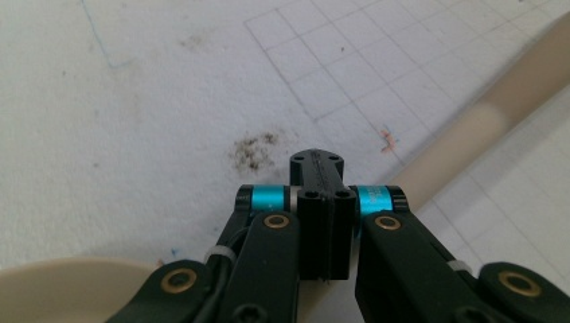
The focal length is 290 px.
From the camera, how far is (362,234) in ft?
0.23

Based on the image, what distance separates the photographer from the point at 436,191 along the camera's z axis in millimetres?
113

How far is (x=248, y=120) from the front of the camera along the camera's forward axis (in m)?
0.13

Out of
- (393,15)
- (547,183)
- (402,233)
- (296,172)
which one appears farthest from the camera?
(393,15)

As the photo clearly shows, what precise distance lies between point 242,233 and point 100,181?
0.08m

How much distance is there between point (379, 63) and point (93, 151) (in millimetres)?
136

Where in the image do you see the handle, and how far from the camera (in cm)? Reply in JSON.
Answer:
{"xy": [496, 121], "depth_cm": 12.3}

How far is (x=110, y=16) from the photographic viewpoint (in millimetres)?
161

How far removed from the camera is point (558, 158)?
0.12 m

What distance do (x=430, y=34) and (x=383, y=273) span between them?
137 mm

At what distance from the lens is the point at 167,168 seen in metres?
0.12

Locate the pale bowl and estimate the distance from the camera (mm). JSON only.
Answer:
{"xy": [66, 294], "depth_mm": 84}

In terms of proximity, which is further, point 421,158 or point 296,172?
point 421,158

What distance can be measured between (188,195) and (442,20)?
0.15 meters

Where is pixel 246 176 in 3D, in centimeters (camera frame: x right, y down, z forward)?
(-1.6, 0.6, 11.8)

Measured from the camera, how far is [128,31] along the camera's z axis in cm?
15.5

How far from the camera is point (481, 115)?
0.12 metres

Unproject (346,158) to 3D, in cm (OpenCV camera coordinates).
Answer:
(2.5, -0.1, 12.0)

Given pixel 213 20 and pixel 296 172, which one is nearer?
pixel 296 172
